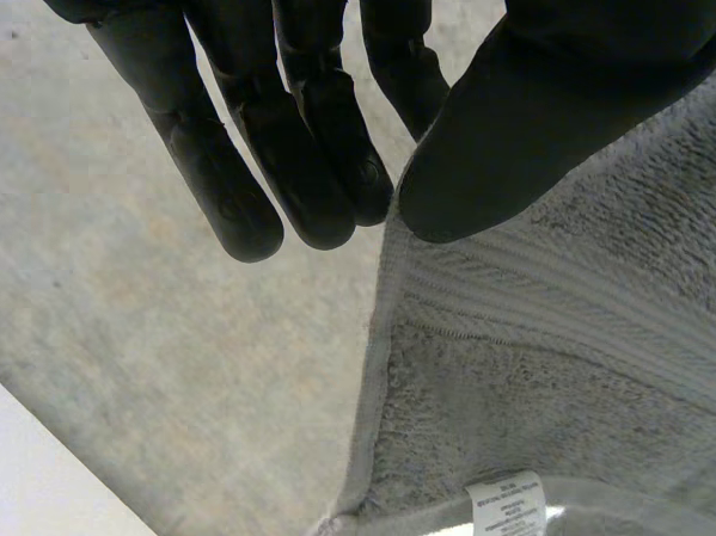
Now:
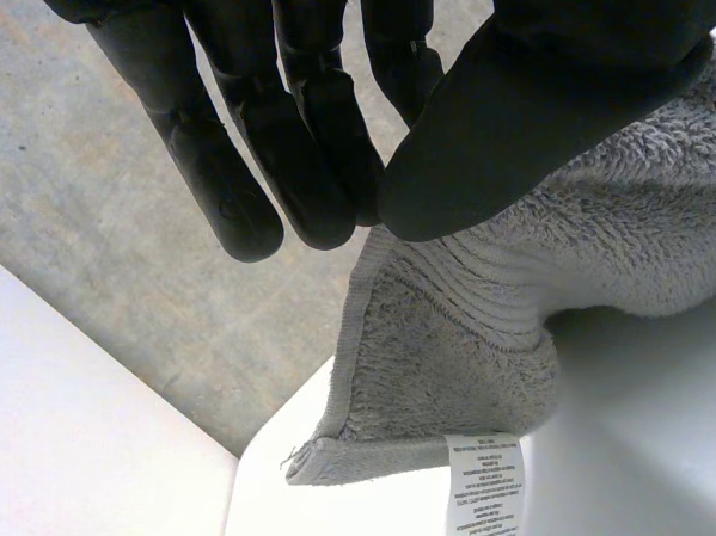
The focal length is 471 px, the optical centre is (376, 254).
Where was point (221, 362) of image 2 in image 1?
[231, 503]
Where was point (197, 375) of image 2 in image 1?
[205, 517]
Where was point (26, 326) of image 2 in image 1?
[38, 472]
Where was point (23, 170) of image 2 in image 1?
[54, 305]
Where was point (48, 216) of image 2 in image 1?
[72, 350]
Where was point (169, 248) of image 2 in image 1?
[188, 384]
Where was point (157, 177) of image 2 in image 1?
[183, 313]
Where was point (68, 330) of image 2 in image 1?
[78, 471]
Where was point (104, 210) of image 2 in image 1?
[128, 345]
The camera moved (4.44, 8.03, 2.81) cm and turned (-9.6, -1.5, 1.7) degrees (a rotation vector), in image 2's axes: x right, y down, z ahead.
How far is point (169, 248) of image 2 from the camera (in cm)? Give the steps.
In image 1: (188, 384)
Lens distortion: small
With the camera's turn undone = (188, 384) rotated by (9.6, 1.5, -1.7) degrees = (210, 306)
Disparity in y = 306 − 248 = 58 px
Pixels from centre = 306 − 254 = 52 px
Depth = (focal length × move down − pixels from centre × move ahead) / disparity = (471 × 8.03 − 52 × 2.81) / 58 = (3782.13 − 146.12) / 58 = 3636.01 / 58 = 62.7 cm
